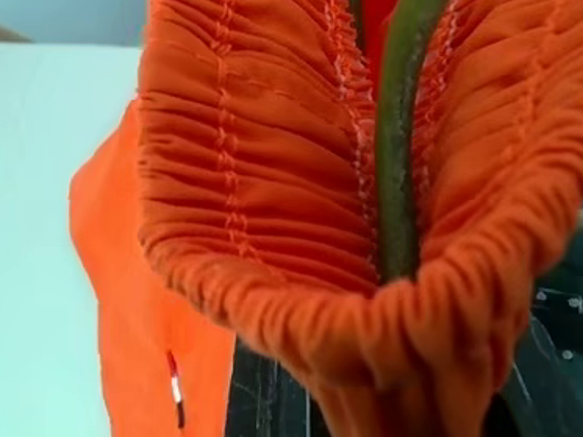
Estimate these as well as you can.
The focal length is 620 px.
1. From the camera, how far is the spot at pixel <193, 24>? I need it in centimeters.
I'd say 8.7 centimeters.
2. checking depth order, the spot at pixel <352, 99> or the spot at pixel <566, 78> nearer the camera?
The spot at pixel <566, 78>, it seems.
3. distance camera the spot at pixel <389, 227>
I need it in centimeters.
Close to 8.3 centimeters.
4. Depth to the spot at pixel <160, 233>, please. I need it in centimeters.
About 7.5 centimeters.
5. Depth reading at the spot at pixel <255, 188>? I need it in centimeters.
About 8.1 centimeters from the camera.
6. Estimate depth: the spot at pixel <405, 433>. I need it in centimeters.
I'd say 6.6 centimeters.
